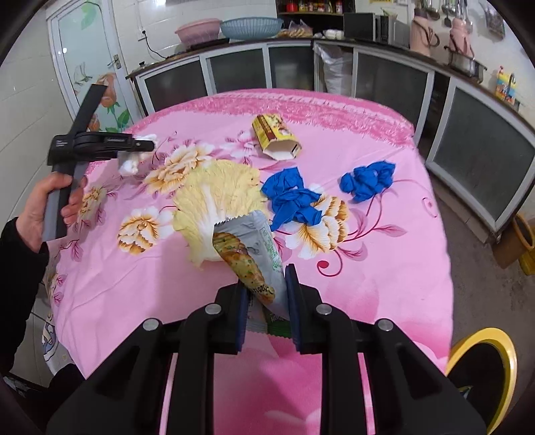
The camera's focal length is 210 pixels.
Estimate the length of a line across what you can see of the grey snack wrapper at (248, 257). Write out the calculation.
Actual span ≈ 5.0 cm
Opposite edges: (235, 217), (265, 306)
Apparent span = sqrt((265 - 235)^2 + (306 - 217)^2) = 94 px
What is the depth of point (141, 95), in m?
0.989
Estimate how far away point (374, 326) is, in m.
0.065
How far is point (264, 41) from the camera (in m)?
1.092
